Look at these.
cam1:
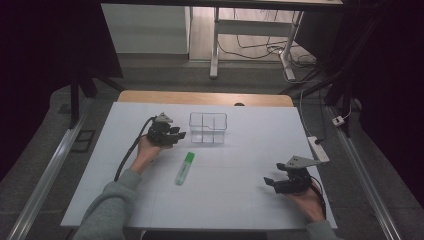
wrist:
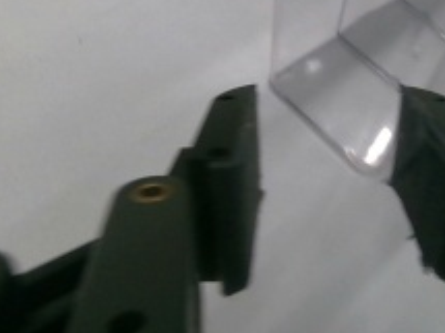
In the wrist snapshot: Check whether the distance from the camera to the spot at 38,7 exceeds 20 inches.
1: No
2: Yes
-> 1
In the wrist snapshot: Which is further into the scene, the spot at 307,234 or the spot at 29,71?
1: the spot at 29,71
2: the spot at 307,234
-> 1
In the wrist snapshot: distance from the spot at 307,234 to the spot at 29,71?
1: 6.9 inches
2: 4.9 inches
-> 2
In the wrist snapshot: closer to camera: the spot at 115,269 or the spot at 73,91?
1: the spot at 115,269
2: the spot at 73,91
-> 1
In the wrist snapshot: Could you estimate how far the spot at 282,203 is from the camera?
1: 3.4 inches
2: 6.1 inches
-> 2
